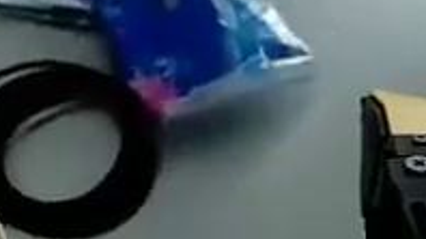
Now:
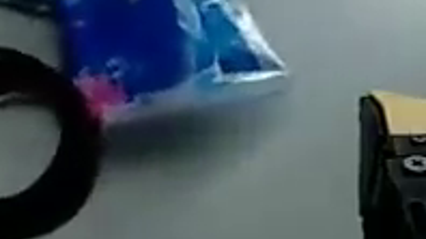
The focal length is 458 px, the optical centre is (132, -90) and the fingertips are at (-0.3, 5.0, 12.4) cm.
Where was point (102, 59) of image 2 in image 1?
[150, 60]
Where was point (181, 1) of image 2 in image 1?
[219, 1]
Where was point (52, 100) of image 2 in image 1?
[108, 104]
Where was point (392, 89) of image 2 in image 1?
[393, 89]
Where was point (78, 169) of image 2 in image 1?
[140, 167]
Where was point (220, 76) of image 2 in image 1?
[266, 61]
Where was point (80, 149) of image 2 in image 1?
[141, 148]
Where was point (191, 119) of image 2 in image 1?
[231, 109]
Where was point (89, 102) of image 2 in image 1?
[146, 100]
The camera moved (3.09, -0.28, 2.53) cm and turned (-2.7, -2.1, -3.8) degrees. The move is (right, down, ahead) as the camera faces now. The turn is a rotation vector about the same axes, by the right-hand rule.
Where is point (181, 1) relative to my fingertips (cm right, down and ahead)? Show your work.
Same point in image 1: (219, 1)
Lens distortion: small
With the camera's turn undone = (219, 1) rotated by (2.7, 2.1, 3.8) degrees = (230, -15)
Parallax in x = 230 - 181 = 49 px
Pixels from centre = 230 - 132 = 98 px
Depth = (focal length × move right - pixels from centre × move ahead) / parallax = (458 × 3.09 - 98 × 2.53) / 49 = (1415.22 - 247.94) / 49 = 1167.28 / 49 = 23.8 cm
Right of the camera = (x - centre x) × depth / focal length = (181 - 132) × 23.8 / 458 = 2.5 cm
Down from the camera = (y - centre y) × depth / focal length = (1 - (-90)) × 23.8 / 458 = 4.7 cm
From the fingertips = (right, down, depth) - fingertips = (2.5, 4.7, 23.8) - (-0.3, 5.0, 12.4) = (2.8, -0.3, 11.4) cm
Is that point where the fingertips would close? no
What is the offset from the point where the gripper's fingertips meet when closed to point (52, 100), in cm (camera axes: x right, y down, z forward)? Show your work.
Same point in image 1: (108, 104)
Lens distortion: significant, but it mostly cancels in the depth
With the camera's turn undone = (108, 104) rotated by (2.7, 2.1, 3.8) degrees = (113, 77)
Parallax in x = 113 - 52 = 61 px
Pixels from centre = 113 - 132 = -19 px
Depth = (focal length × move right - pixels from centre × move ahead) / parallax = (458 × 3.09 - (-19) × 2.53) / 61 = (1415.22 - (-48.07)) / 61 = 1463.29 / 61 = 24.0 cm
Right of the camera ≈ -4.5 cm
Down from the camera ≈ 10.8 cm
From the fingertips = (right, down, depth) - fingertips = (-4.5, 10.8, 24.0) - (-0.3, 5.0, 12.4) = (-4.2, 5.8, 11.6) cm
Is that point where the fingertips would close? no
